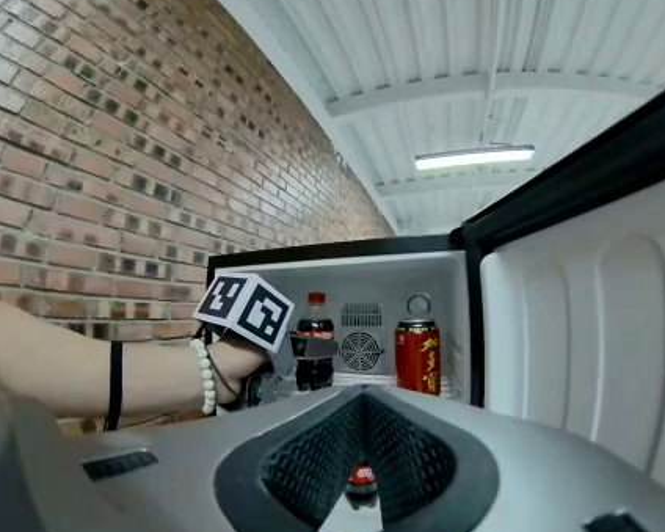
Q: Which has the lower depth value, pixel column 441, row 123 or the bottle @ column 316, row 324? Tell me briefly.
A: Looks like the bottle @ column 316, row 324.
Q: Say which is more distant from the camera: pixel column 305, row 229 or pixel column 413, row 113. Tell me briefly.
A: I'd go with pixel column 413, row 113.
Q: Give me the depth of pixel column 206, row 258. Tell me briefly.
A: It's about 0.81 metres away.
